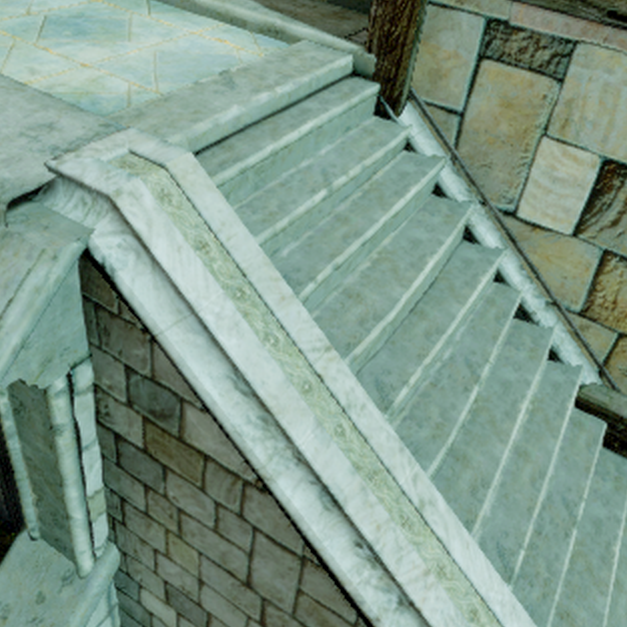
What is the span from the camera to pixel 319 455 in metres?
2.78

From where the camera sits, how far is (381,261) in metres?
3.87

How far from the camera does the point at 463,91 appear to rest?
13.6 ft

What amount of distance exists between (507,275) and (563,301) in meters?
0.44

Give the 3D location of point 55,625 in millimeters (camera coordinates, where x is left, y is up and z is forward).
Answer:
(1523, -1813, 4033)

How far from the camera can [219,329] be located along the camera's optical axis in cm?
265

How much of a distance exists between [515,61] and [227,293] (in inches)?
97.4

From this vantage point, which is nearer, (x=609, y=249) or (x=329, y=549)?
(x=329, y=549)

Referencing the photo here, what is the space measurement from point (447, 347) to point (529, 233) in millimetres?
1107

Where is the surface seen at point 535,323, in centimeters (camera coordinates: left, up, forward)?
(-163, -5, 470)

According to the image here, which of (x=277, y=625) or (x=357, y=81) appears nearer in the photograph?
(x=277, y=625)

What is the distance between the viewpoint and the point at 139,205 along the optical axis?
259 cm

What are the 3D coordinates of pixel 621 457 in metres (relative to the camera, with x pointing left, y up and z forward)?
(-2.24, -1.02, 4.76)

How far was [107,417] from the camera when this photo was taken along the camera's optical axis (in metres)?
3.27

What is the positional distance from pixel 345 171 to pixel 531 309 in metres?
1.83

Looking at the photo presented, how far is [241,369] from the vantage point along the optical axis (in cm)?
267

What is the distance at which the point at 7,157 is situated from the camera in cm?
272

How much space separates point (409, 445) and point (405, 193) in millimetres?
1599

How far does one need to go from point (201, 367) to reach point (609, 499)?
3.21 meters

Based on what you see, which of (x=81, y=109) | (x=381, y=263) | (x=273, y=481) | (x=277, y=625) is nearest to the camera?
(x=273, y=481)

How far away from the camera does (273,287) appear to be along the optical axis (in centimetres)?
291

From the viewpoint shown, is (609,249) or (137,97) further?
(609,249)

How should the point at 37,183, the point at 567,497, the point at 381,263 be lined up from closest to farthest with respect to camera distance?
the point at 37,183 < the point at 381,263 < the point at 567,497
